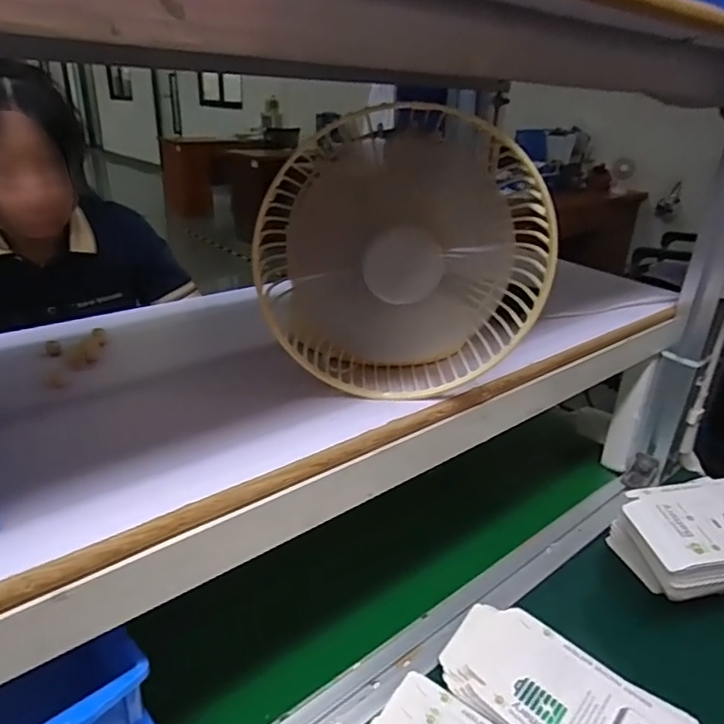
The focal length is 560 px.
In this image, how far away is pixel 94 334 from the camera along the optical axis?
46.1 centimetres

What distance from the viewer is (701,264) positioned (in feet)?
1.987

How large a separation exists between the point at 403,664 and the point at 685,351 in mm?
464

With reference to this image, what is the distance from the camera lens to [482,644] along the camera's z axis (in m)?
0.463

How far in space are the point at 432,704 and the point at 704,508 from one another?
1.050 feet

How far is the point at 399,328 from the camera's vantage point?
0.440 metres

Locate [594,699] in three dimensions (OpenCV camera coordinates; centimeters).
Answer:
(17.5, 25.5, 42.0)

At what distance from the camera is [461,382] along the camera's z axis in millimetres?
413

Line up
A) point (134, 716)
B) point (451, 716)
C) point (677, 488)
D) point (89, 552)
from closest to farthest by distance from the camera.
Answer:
point (89, 552) → point (134, 716) → point (451, 716) → point (677, 488)

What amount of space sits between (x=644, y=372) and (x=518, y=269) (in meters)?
0.364

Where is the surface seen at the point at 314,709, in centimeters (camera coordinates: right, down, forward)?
(-3.7, 26.7, 42.8)

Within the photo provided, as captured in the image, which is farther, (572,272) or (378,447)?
(572,272)

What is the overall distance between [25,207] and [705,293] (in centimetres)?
86.5

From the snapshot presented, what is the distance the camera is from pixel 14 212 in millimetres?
765

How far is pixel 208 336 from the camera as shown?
18.51 inches

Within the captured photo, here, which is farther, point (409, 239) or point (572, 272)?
point (572, 272)

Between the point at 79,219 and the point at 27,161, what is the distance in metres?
0.155

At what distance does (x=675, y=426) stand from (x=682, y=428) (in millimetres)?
18

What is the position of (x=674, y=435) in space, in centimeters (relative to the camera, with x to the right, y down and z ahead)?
(38.5, 9.0, 68.5)

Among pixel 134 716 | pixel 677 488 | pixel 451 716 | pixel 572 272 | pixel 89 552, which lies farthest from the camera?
pixel 572 272

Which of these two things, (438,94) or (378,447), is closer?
(378,447)

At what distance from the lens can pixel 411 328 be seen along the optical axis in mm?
439

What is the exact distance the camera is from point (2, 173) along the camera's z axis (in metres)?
0.738
